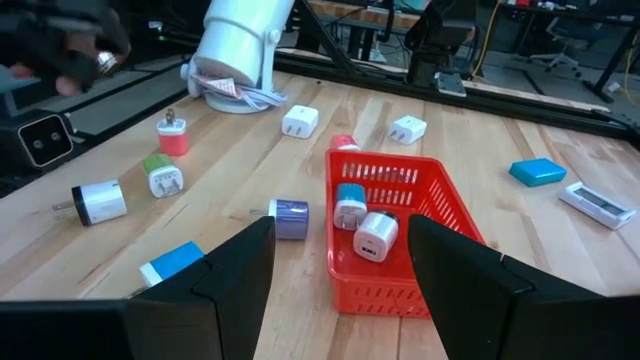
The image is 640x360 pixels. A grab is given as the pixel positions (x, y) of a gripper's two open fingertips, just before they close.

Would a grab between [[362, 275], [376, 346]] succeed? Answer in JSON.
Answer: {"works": true}

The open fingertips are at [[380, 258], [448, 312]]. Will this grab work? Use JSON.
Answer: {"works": false, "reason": "misses"}

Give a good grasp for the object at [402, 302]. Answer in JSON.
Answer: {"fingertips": [[309, 251], [418, 320]]}

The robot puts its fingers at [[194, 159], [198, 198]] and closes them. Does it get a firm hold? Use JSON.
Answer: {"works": false, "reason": "misses"}

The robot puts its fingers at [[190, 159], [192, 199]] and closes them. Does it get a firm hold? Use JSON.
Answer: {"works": false, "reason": "slips"}

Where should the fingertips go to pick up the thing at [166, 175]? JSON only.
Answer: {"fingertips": [[136, 187], [188, 175]]}

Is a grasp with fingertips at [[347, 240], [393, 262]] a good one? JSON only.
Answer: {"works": true}

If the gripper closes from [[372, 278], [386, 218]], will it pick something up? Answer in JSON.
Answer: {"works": true}

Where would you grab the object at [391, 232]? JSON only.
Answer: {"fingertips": [[347, 236], [398, 252]]}

